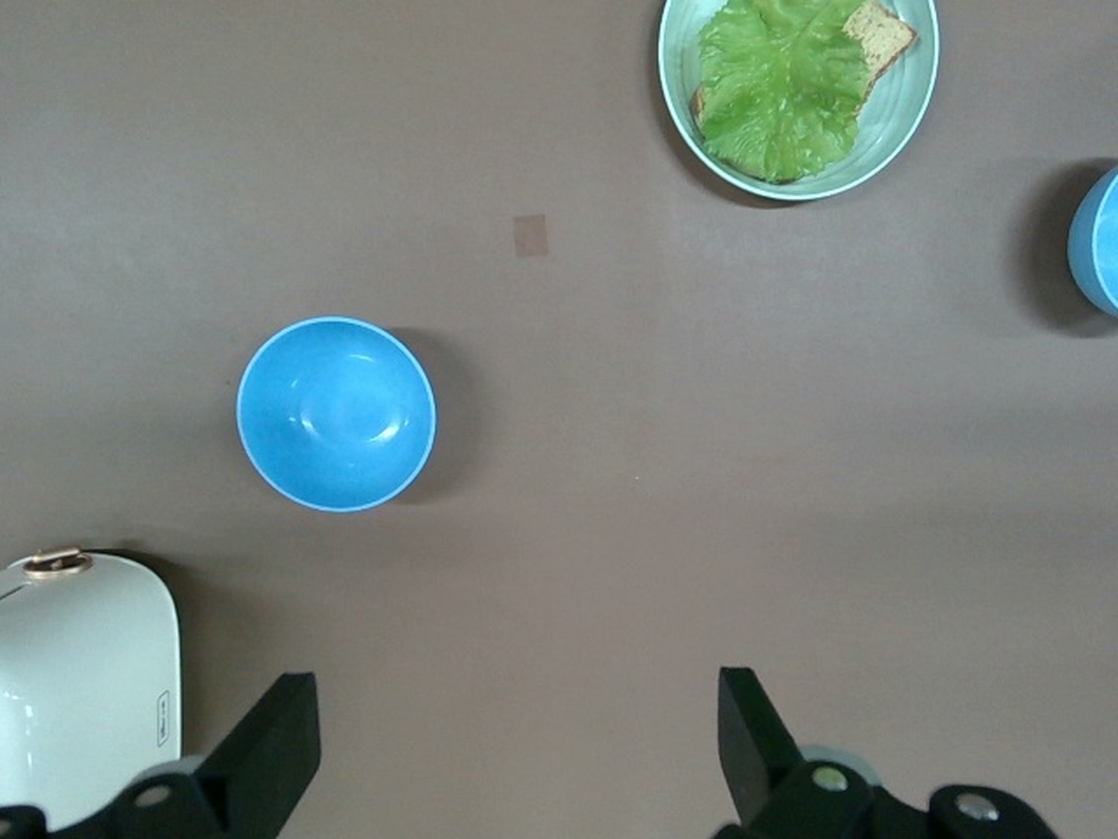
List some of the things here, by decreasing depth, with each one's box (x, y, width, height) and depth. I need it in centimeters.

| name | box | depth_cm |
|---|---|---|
| blue bowl | [238, 316, 199, 196] | 50.8 |
| light green plate | [659, 0, 281, 201] | 49.1 |
| bread slice | [690, 0, 227, 126] | 47.0 |
| green lettuce leaf | [699, 0, 171, 184] | 46.3 |
| white toaster | [0, 549, 182, 281] | 42.9 |

